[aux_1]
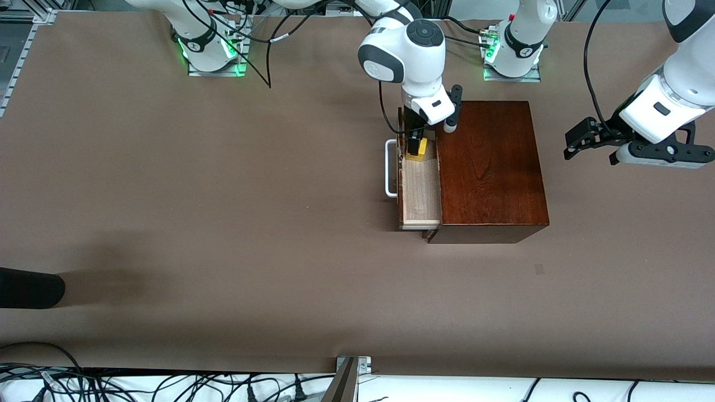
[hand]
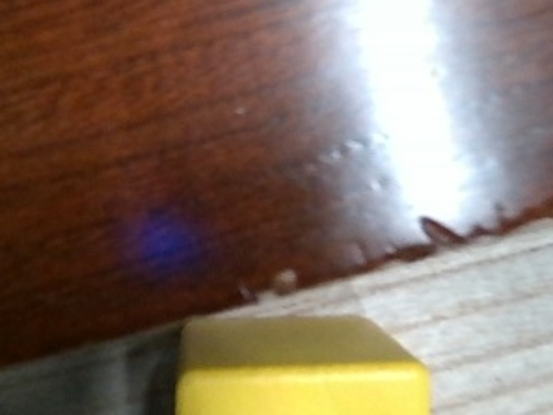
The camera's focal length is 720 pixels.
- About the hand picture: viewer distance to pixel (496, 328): 19.4 cm.
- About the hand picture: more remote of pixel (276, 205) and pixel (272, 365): Pixel (272, 365).
